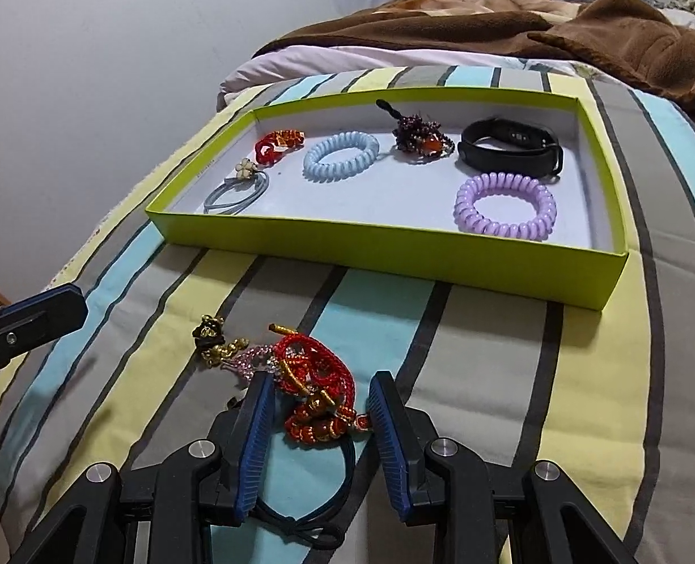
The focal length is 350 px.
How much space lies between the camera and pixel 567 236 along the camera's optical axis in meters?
0.15

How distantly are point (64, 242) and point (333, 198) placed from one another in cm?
127.0

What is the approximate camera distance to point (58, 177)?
2.840 ft

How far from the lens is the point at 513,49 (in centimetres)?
46.5

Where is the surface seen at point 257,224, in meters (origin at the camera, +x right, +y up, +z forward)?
(-0.045, 0.029, 0.170)

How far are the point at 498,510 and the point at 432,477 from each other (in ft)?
0.06

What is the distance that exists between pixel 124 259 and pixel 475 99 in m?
0.30

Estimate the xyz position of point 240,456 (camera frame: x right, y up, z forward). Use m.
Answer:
(-0.025, -0.042, 0.074)

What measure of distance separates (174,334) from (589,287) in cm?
20.3

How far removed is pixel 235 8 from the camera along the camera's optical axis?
110.3 cm

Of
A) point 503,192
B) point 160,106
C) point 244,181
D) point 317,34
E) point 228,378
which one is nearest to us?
point 228,378

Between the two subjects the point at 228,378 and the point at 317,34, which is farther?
the point at 317,34

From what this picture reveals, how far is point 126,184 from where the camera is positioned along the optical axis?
1.09 metres

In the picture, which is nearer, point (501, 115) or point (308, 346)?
point (308, 346)

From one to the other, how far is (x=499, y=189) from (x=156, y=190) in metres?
0.32

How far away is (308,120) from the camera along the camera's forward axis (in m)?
0.28

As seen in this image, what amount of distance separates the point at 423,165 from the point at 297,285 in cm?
11.1

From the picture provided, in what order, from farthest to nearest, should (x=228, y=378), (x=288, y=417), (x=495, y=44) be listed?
(x=495, y=44) > (x=228, y=378) > (x=288, y=417)

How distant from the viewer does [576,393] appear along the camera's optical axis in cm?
10.4

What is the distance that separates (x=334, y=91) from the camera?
340 mm

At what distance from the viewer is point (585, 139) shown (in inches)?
6.39

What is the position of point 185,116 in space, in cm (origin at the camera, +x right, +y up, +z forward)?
(-63.3, 67.6, 117.7)
